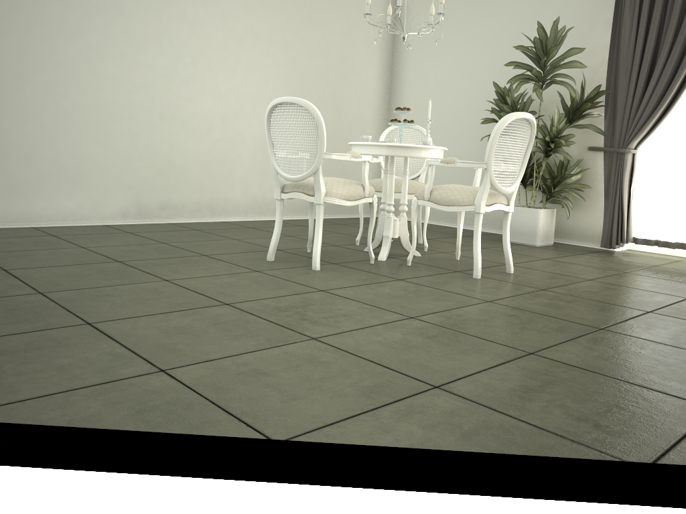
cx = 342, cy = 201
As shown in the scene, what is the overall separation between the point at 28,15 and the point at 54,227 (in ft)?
5.63

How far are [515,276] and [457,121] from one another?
335 centimetres

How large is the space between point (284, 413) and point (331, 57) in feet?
19.0

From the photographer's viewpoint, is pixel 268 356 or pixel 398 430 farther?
pixel 268 356

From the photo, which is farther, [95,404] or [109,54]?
[109,54]

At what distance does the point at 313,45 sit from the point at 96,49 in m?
2.46

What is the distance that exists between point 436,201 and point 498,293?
2.66ft

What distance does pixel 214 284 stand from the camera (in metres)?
3.09

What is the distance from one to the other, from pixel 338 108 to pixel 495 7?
6.86ft

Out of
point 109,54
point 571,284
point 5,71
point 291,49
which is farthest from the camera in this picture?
point 291,49

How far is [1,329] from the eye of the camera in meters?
2.14

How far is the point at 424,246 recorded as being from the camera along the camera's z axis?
4773 millimetres

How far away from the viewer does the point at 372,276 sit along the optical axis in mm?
3598

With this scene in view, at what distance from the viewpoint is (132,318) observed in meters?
2.39

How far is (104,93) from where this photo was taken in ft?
16.9

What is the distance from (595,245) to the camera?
571 cm

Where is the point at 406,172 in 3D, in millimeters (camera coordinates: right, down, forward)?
(476, -215, 4403)

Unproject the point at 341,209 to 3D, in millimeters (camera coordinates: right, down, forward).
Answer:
(-21, 106, 7245)

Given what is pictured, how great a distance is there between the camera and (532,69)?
5.40m

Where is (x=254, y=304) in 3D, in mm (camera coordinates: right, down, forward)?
(-408, 477, 2738)

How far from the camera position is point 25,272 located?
3.11 metres

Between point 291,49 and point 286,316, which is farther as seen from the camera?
point 291,49

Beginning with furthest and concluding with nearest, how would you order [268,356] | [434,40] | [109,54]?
1. [434,40]
2. [109,54]
3. [268,356]
